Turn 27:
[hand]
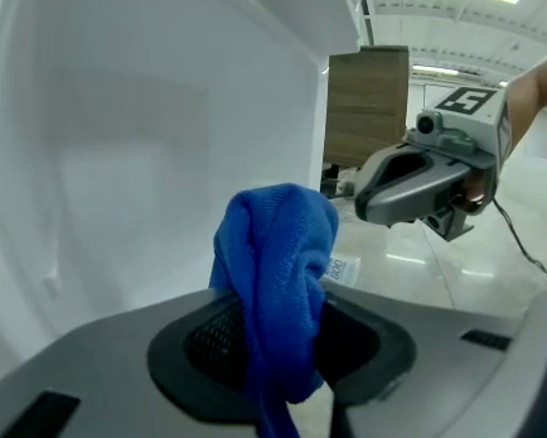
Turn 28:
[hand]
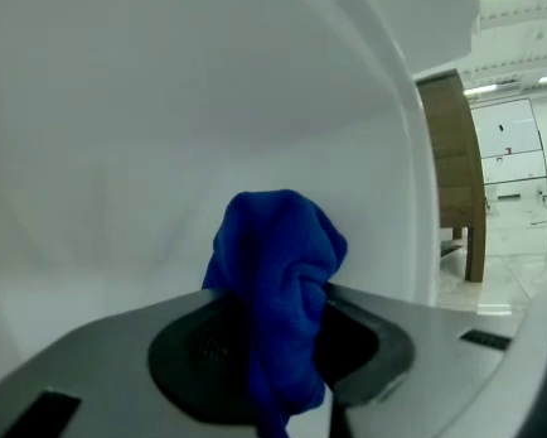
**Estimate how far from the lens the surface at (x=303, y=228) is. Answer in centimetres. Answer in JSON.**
{"answer_cm": 8.6}

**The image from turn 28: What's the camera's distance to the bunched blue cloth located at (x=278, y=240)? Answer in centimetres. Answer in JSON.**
{"answer_cm": 8.6}

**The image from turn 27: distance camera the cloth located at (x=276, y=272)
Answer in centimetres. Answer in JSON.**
{"answer_cm": 8.1}

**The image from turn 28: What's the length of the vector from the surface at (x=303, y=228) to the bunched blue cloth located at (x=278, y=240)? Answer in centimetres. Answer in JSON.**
{"answer_cm": 1.2}

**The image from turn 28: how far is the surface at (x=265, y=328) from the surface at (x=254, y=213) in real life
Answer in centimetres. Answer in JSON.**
{"answer_cm": 5.3}

